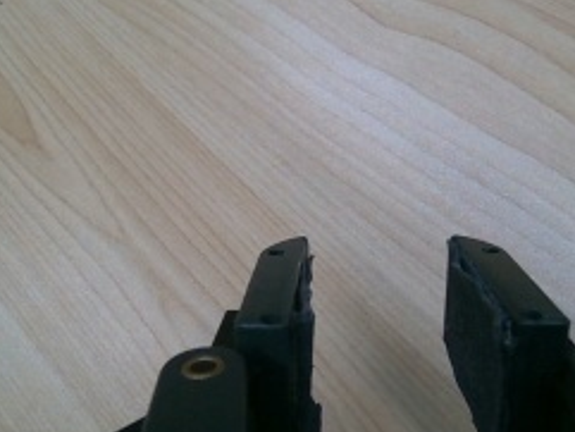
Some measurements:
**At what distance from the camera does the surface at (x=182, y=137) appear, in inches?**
About 6.7 inches from the camera.

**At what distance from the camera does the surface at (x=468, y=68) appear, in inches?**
About 6.2 inches from the camera.

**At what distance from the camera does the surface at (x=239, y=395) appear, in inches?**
About 2.5 inches from the camera.

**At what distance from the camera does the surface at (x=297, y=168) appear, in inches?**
About 6.2 inches from the camera.

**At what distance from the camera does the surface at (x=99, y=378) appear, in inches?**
About 5.7 inches from the camera.

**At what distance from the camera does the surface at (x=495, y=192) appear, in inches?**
About 5.5 inches from the camera.

